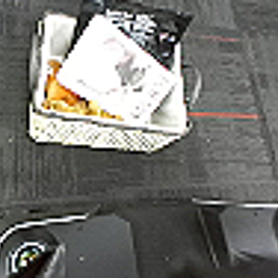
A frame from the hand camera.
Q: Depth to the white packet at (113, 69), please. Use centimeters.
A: 65.0 centimeters
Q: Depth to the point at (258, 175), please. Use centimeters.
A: 99.8 centimeters
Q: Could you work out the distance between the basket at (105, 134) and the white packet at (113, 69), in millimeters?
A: 162 millimeters
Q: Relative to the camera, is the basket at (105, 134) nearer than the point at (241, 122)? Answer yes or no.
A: yes
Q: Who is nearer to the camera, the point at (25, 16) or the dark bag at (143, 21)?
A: the dark bag at (143, 21)
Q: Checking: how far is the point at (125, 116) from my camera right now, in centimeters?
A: 72.6 centimeters
